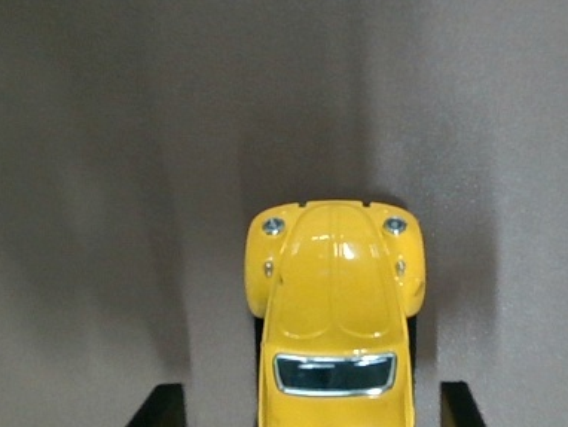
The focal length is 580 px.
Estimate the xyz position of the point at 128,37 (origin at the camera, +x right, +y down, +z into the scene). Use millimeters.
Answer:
(-41, -48, 159)

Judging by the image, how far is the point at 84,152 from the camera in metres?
0.17

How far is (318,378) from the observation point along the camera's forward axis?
12.6 cm

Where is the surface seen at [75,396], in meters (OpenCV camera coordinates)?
(-0.062, 0.055, 0.182)

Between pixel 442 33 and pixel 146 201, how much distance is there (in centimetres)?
9.5

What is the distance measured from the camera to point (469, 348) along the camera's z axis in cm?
16.8

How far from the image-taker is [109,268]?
17.3 centimetres

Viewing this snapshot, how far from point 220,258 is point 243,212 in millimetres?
15

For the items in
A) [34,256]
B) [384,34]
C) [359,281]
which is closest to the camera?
[359,281]

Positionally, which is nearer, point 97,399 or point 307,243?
point 307,243

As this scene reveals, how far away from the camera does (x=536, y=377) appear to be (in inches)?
6.63

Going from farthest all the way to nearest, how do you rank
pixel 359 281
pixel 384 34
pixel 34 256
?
pixel 34 256, pixel 384 34, pixel 359 281

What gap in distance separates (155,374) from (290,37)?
10.6 centimetres

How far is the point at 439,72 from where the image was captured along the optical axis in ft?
0.50

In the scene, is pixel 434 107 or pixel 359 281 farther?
pixel 434 107

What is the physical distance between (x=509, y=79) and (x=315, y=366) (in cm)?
9.3

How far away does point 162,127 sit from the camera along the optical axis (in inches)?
6.42

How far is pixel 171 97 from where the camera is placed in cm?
16.1

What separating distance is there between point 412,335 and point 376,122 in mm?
62

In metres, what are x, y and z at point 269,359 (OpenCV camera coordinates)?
(-0.003, 0.032, 0.130)

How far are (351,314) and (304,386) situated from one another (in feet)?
0.06

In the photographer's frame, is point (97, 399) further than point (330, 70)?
Yes

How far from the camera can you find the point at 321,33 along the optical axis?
0.15 metres
